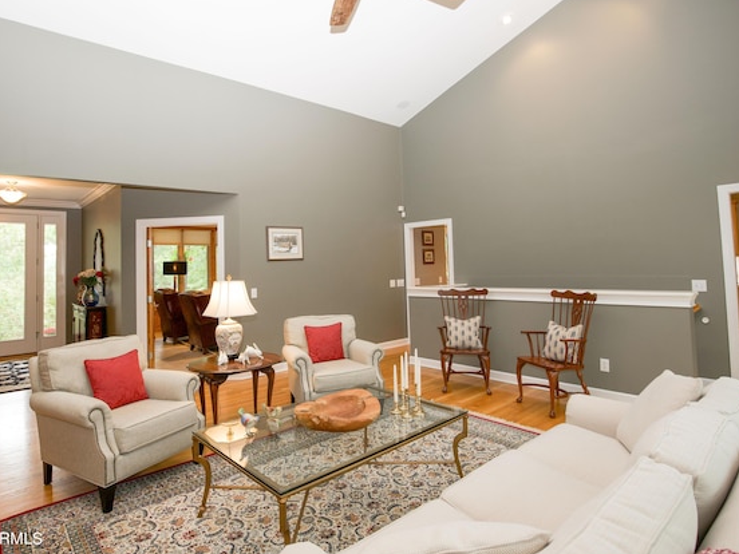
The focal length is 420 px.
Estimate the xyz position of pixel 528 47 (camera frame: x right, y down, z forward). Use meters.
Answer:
(2.02, -2.94, 5.45)

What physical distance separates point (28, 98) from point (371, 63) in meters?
3.66

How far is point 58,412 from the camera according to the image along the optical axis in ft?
7.76

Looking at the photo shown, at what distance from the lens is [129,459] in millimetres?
2395

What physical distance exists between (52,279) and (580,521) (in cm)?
876

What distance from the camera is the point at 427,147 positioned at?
6515mm

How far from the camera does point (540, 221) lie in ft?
17.8

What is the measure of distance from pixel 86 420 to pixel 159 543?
0.79 metres

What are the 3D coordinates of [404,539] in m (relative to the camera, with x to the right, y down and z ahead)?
(0.07, 0.55, 0.88)

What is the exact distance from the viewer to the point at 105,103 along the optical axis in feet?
13.2

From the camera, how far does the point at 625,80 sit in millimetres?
4763

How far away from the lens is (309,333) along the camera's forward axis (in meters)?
3.92

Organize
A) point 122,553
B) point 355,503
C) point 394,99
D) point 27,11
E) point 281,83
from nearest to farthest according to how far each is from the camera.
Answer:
point 122,553 → point 355,503 → point 27,11 → point 281,83 → point 394,99

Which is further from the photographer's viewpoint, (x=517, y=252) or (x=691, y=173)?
(x=517, y=252)

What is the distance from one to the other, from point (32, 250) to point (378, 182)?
19.9ft

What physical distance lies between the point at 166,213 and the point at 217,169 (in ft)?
3.82

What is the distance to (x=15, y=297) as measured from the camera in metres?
6.75

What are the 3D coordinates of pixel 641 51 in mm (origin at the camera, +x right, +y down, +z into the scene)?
(2932, -2435, 4656)

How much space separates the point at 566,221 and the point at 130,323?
5.74 m

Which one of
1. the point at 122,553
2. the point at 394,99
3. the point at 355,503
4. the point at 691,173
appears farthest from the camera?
the point at 394,99

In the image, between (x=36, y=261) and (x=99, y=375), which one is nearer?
(x=99, y=375)

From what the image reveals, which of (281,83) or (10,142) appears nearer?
(10,142)

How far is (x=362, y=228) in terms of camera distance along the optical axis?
6380 millimetres
